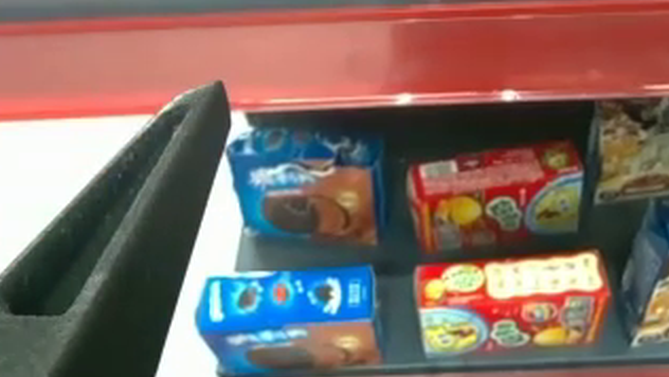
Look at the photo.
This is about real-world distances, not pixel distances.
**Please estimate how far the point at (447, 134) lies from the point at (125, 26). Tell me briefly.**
Just about 0.388 metres.

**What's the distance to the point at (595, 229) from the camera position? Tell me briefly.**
The point at (595, 229) sits about 0.601 metres away.

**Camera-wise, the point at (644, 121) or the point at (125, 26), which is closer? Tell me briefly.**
It looks like the point at (125, 26) is nearer.

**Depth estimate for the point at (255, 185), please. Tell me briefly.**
0.607 metres, roughly.

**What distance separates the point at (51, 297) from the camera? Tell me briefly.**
It's 0.092 metres away.

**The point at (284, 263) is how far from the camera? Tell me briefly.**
It's 0.633 metres away.

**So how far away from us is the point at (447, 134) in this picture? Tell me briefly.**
Maybe 0.613 metres.

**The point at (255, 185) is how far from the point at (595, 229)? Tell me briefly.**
It comes to 0.299 metres.

